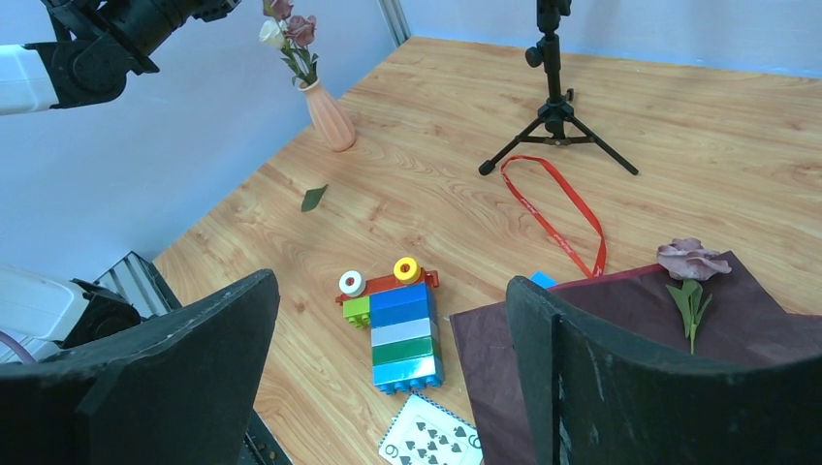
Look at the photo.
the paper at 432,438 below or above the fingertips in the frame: below
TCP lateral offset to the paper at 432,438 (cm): right 3.0
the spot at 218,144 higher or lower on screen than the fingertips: higher
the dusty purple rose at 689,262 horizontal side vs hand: right
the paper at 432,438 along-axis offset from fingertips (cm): 1.5
